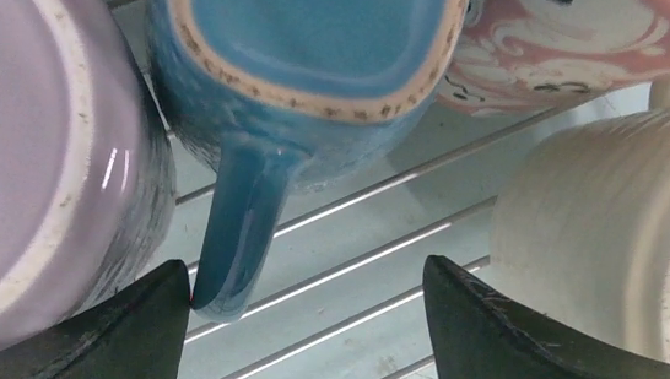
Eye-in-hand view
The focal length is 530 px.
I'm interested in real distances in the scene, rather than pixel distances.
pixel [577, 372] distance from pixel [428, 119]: 18.6 cm
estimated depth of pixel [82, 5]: 9.8 cm
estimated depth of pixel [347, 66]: 9.0 cm
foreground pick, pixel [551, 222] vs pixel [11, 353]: pixel [11, 353]
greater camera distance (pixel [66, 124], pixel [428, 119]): pixel [428, 119]
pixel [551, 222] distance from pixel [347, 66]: 10.1 cm
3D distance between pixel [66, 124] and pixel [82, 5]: 2.3 cm
